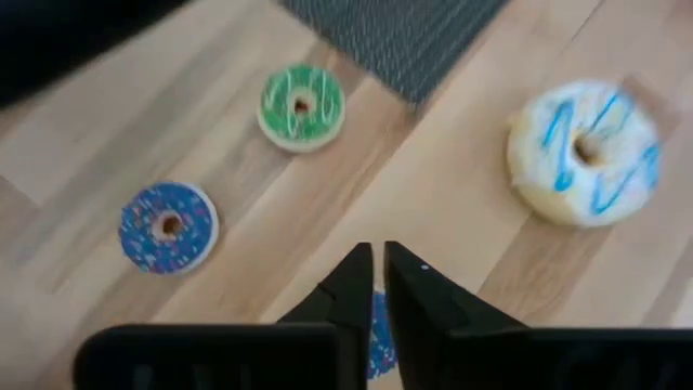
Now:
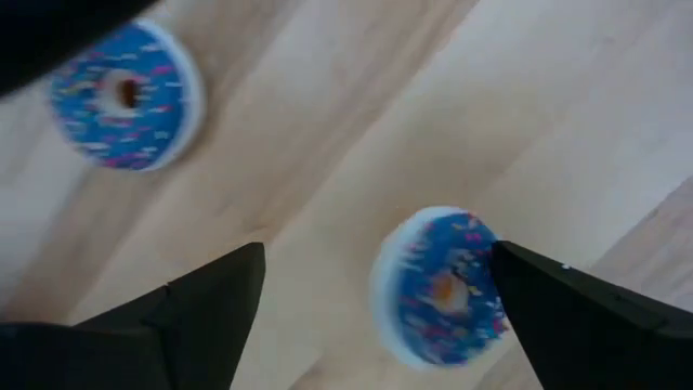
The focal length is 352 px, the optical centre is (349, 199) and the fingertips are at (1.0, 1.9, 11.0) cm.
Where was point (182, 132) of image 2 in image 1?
[205, 249]
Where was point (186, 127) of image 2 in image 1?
[208, 245]
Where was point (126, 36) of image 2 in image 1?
[177, 192]
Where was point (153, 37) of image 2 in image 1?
[194, 192]
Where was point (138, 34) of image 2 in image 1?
[185, 191]
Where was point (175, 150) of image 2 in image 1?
[197, 260]
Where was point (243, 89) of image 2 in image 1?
[240, 223]
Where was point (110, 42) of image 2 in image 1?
[168, 195]
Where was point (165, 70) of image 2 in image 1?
[201, 211]
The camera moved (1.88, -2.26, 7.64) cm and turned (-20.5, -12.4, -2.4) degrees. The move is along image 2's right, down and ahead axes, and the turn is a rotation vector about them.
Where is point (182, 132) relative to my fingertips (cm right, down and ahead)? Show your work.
Match in image 1: (205, 249)
Lens distortion: small
Corrected for the turn = (205, 249) rotated by (20.5, 12.4, 2.4) degrees = (288, 118)
Parallax in x = 288 - 182 = 106 px
Pixels from centre = 288 - 349 = -61 px
Depth = (focal length * move right - pixels from centre * move ahead) / parallax = (352 * 1.88 - (-61) * 7.64) / 106 = (661.76 - (-466.04)) / 106 = 1127.8 / 106 = 10.6 cm
Right of the camera = (x - centre x) * depth / focal length = (182 - 349) * 10.6 / 352 = -5.0 cm
Down from the camera = (y - centre y) * depth / focal length = (132 - 199) * 10.6 / 352 = -2.0 cm
From the fingertips = (right, down, depth) - fingertips = (-5.0, -2.0, 10.6) - (1.0, 1.9, 11.0) = (-6.0, -3.9, -0.4) cm
Between the fingers? no
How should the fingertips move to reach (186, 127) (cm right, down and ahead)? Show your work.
Match in image 1: (208, 245)
Lens distortion: small
Corrected for the turn = (208, 245) rotated by (20.5, 12.4, 2.4) degrees = (290, 114)
Parallax in x = 290 - 186 = 104 px
Pixels from centre = 290 - 349 = -59 px
Depth = (focal length * move right - pixels from centre * move ahead) / parallax = (352 * 1.88 - (-59) * 7.64) / 104 = (661.76 - (-450.76)) / 104 = 1112.52 / 104 = 10.7 cm
Right of the camera = (x - centre x) * depth / focal length = (186 - 349) * 10.7 / 352 = -5.0 cm
Down from the camera = (y - centre y) * depth / focal length = (127 - 199) * 10.7 / 352 = -2.2 cm
From the fingertips = (right, down, depth) - fingertips = (-5.0, -2.2, 10.7) - (1.0, 1.9, 11.0) = (-6.0, -4.1, -0.3) cm
Between the fingers? no
